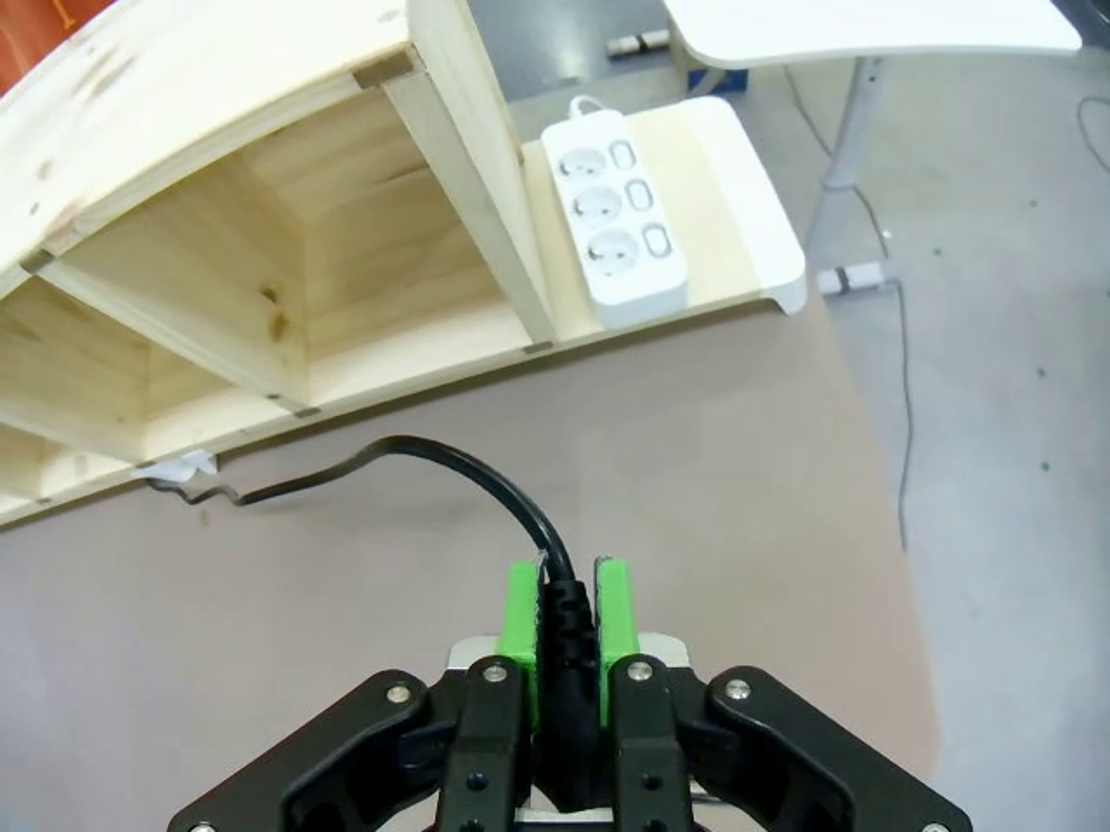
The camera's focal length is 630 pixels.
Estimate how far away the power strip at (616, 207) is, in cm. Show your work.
Physical span ≈ 6.7 cm
Endpoints: (568, 223), (654, 196)
Span in pixels = √((654 − 568)² + (223 − 196)²) = 90 px
Distance from the camera = focal length × physical span / span in pixels = 630 × 6.7 / 90 = 46.9 cm
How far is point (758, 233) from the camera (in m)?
0.449
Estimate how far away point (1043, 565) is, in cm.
113.2
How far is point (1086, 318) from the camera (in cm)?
124.7
